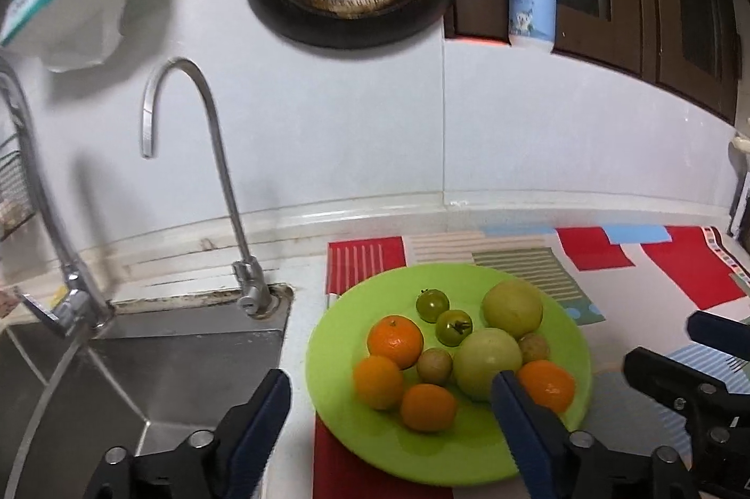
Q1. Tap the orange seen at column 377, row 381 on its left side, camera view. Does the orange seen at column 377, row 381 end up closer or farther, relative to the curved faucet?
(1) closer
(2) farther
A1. (2)

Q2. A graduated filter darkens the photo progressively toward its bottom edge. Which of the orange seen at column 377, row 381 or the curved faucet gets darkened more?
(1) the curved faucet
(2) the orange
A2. (2)

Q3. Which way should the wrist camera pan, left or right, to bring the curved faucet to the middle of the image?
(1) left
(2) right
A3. (1)

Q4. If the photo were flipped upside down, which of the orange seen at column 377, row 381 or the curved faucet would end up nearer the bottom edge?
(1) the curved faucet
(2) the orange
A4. (1)

